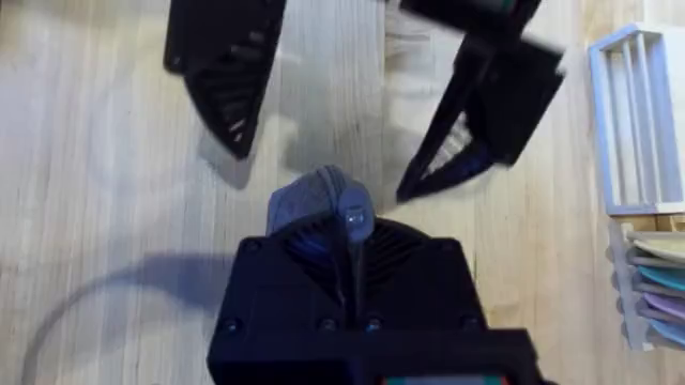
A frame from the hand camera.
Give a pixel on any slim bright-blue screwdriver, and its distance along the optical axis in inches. I don't see any slim bright-blue screwdriver in this image.
